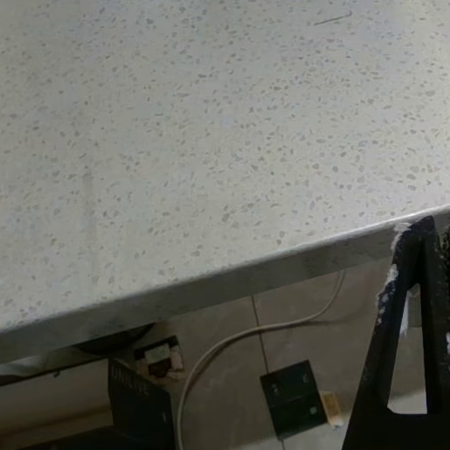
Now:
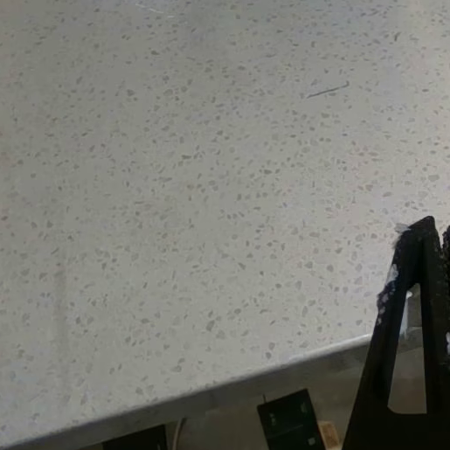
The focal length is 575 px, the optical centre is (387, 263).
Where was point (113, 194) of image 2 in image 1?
[135, 107]
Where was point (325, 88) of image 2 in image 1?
[330, 17]
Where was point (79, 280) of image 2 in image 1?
[105, 180]
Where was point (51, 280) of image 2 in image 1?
[80, 181]
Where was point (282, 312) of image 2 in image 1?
[291, 206]
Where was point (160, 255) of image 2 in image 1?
[179, 159]
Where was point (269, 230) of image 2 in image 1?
[279, 137]
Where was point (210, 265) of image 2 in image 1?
[225, 167]
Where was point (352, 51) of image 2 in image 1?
out of view
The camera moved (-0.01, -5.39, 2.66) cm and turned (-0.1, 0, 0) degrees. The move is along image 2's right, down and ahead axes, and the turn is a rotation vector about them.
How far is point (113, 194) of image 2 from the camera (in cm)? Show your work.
In image 1: (135, 107)
Lens distortion: small
With the camera's turn undone = (135, 107) rotated by (0.1, 0, 0) degrees = (135, 106)
Shift in y = 106 - 194 = -88 px
Pixels from centre = 106 - 263 = -157 px
Depth = (focal length * move down - pixels from centre * move ahead) / shift = (575 * (-5.39) - (-157) * 2.66) / (-88) = (-3099.25 - (-417.62)) / (-88) = -2681.63 / (-88) = 30.5 cm
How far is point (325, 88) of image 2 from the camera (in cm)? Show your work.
In image 1: (330, 17)
Lens distortion: small
With the camera's turn undone = (330, 17) rotated by (0.1, 0, 0) degrees = (330, 16)
Shift in y = 16 - 88 = -72 px
Pixels from centre = 16 - 263 = -247 px
Depth = (focal length * move down - pixels from centre * move ahead) / shift = (575 * (-5.39) - (-247) * 2.66) / (-72) = (-3099.25 - (-657.02)) / (-72) = -2442.23 / (-72) = 33.9 cm
